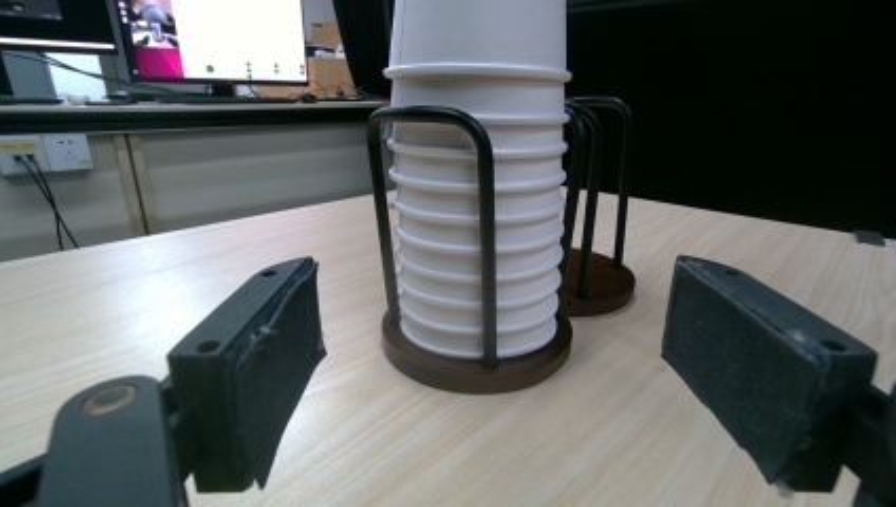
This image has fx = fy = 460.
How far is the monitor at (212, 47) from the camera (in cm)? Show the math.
Real size ≈ 61.9 cm
Endpoints: (123, 47), (305, 47)
Apparent size = 305 - 123 = 182 px
Depth = focal length * real size / apparent size = 460 * 61.9 / 182 = 156.5 cm
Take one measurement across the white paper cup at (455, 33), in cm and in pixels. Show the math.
Real size ≈ 7.4 cm
Endpoints: (394, 33), (565, 33)
Apparent size = 565 - 394 = 171 px
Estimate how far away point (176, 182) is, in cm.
131.6
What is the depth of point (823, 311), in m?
0.306
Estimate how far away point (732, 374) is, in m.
0.066
